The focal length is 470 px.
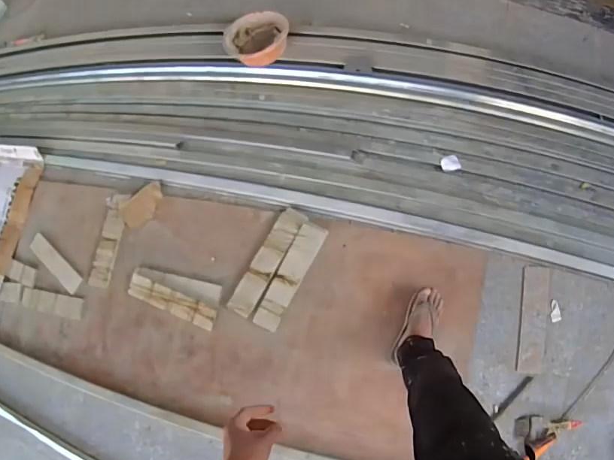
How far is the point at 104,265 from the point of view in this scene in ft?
5.16

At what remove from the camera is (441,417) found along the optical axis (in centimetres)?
66.8

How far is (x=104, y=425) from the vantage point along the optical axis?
1.41 meters

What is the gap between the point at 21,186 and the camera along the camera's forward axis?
1.76 m

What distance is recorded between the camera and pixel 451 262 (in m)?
1.35

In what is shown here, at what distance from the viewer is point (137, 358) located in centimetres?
145.3

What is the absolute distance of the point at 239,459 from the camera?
528 mm

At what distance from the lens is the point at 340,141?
5.018 feet

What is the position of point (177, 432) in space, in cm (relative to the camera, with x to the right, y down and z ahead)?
(-43.2, 63.7, 135.5)

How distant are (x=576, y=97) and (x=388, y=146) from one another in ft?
2.26

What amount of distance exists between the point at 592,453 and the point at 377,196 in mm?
1072

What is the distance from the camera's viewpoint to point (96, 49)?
1.98 metres

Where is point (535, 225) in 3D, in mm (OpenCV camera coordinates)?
(708, -30, 1322)

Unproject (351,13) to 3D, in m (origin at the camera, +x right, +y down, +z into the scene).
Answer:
(0.159, -0.884, 1.730)
